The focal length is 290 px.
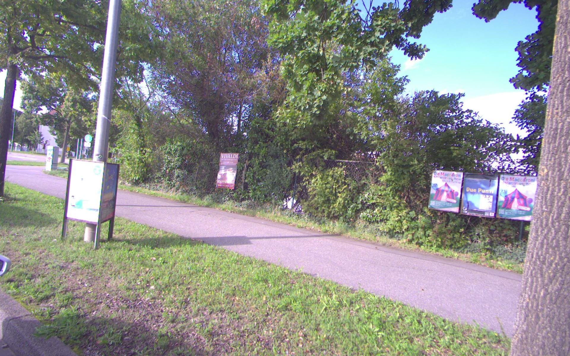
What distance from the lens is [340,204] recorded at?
25.4ft

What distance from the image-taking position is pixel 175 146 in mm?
11509

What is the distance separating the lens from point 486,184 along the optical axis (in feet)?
20.2

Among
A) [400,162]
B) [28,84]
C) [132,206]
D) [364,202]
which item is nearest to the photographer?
[400,162]

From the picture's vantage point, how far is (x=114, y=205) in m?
4.87

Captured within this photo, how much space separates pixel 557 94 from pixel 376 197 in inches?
223

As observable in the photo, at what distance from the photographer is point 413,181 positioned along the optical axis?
22.6ft

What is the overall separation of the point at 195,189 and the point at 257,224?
4.05m

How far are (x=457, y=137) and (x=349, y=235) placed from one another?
3.49 meters

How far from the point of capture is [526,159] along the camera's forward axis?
276 inches

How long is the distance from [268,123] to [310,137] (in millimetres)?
1778

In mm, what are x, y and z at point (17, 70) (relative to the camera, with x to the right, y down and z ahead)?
(-7441, -3077, 8121)

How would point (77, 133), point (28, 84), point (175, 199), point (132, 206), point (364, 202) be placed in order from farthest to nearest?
1. point (77, 133)
2. point (28, 84)
3. point (175, 199)
4. point (132, 206)
5. point (364, 202)

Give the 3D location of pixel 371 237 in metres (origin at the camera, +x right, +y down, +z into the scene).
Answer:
(2.04, 1.20, 7.05)

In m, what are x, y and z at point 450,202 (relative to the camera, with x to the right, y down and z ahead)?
(3.63, 0.36, 6.49)

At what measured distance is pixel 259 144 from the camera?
31.2 ft

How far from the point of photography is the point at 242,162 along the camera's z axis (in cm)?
999

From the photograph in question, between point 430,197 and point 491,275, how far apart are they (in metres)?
2.10

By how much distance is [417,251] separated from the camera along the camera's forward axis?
6328 mm

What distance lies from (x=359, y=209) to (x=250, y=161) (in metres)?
3.96

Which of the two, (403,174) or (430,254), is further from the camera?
(403,174)

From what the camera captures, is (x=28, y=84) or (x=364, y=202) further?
(x=28, y=84)

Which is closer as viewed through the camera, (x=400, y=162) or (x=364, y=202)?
(x=400, y=162)
